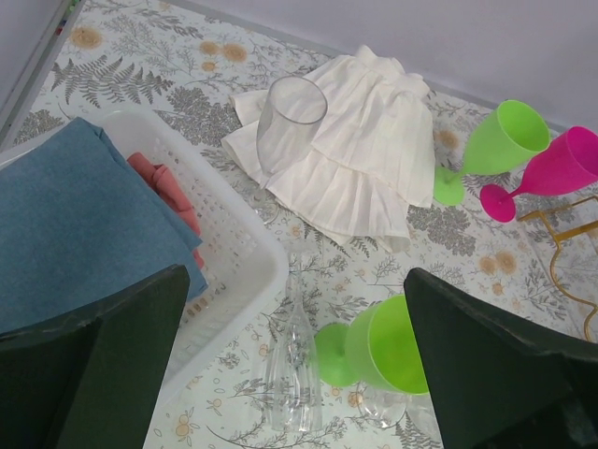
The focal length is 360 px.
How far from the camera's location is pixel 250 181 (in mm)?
507

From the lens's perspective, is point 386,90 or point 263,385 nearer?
point 263,385

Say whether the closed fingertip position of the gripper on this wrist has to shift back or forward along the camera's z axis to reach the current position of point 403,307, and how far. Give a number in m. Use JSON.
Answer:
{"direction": "forward", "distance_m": 0.183}

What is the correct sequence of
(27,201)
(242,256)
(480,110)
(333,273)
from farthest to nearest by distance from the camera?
(480,110) → (333,273) → (242,256) → (27,201)

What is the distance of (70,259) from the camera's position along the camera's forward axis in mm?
321

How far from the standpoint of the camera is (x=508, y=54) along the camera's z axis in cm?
66.4

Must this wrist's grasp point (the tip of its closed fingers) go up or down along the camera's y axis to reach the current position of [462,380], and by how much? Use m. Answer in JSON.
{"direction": "down", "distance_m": 0.022}

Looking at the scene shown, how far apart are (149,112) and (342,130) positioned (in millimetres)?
269

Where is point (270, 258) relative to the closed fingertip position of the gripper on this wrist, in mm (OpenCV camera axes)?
(-27, 11, 218)

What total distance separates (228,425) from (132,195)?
0.261 meters

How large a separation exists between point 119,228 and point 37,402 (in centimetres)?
29.1

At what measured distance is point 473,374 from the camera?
0.092 m

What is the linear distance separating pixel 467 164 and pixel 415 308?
459 millimetres

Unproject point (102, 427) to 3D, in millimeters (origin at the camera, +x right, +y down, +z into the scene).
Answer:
(-49, 48, 88)

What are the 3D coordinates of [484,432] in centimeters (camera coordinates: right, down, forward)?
(4.4, 4.9, 8.6)

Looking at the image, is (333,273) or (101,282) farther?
(333,273)

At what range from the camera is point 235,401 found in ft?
1.312

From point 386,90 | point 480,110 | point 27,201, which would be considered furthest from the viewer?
point 480,110

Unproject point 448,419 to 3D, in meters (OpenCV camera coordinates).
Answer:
(0.044, 0.056, 0.107)

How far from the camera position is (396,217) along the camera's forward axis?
1.609 ft

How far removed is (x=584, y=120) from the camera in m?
0.796

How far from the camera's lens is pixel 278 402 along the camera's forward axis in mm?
412

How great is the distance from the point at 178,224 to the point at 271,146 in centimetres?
12.3

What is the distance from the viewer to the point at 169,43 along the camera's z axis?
0.560 m

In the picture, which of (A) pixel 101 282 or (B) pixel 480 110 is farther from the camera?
(B) pixel 480 110

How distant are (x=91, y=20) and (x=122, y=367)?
2.026ft

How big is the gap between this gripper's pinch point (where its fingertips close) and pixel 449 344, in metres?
0.066
